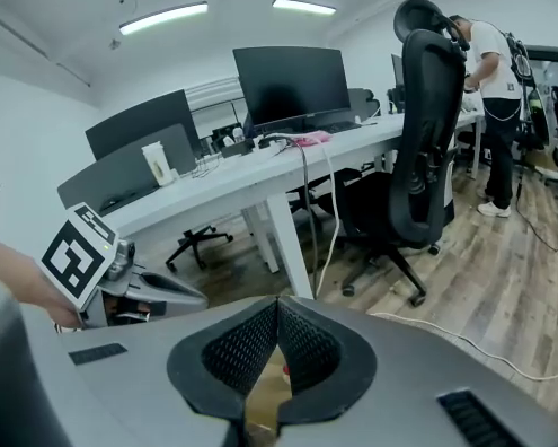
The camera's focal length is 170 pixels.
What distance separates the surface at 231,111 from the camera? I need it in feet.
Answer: 10.1 feet
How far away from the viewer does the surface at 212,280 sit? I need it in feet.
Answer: 4.0 feet
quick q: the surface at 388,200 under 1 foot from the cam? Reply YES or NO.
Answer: NO
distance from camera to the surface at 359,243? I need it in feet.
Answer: 3.2 feet
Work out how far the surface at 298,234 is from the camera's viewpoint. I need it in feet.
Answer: 4.7 feet
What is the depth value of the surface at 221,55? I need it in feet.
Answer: 7.3 feet
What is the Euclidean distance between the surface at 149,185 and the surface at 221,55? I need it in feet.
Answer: 10.8 feet
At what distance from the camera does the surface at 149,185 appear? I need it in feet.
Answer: 2.3 feet
